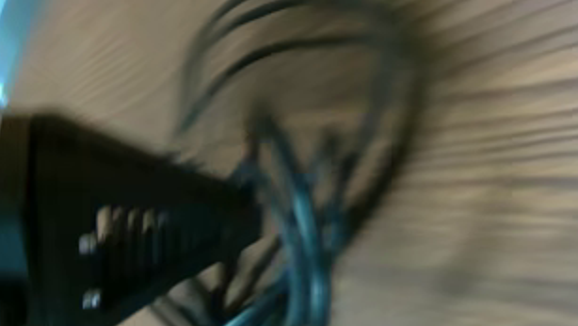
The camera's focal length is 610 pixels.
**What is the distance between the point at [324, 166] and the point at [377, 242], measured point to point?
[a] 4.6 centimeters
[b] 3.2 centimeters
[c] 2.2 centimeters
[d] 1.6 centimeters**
[a]

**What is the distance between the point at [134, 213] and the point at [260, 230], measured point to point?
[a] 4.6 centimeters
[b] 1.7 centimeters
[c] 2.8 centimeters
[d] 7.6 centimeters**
[a]

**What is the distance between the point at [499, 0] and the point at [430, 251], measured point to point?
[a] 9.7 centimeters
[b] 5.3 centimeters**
[a]

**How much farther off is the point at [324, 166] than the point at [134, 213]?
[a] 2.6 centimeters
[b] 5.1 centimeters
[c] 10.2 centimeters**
[c]

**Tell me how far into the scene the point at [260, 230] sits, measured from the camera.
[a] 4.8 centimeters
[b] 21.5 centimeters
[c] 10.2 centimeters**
[b]

